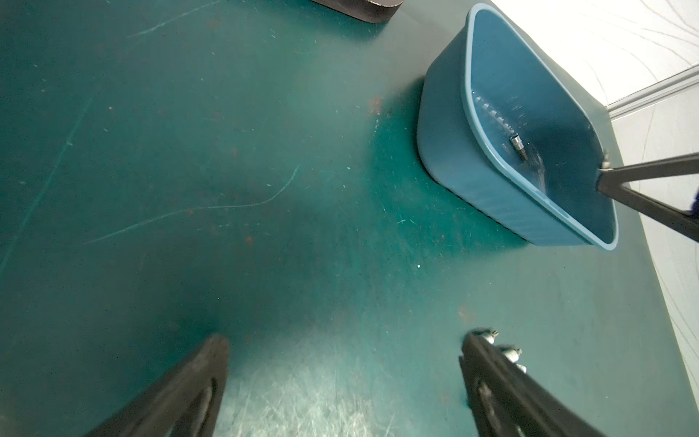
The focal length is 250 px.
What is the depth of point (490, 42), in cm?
23.5
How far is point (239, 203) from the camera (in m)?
0.139
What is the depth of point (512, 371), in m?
0.073
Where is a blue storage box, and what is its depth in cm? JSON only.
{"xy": [493, 96], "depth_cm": 28.2}
